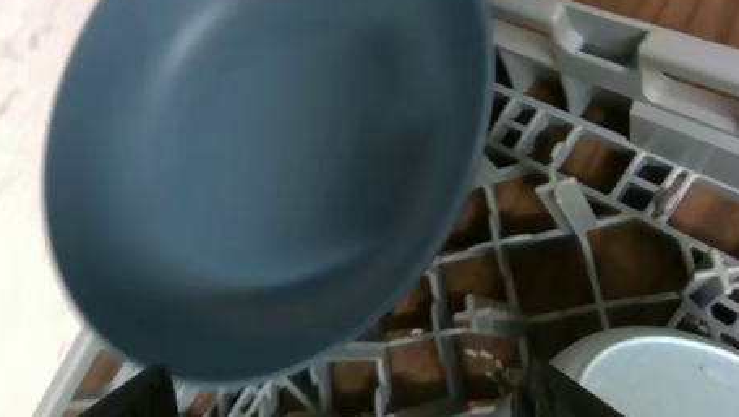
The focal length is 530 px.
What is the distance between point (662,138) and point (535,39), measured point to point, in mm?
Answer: approx. 64 mm
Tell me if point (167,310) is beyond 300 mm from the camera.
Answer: no
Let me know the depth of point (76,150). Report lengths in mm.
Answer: approx. 242 mm
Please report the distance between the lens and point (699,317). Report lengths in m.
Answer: approx. 0.221 m
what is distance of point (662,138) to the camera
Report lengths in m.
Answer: approx. 0.218 m
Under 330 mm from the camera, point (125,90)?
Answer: yes
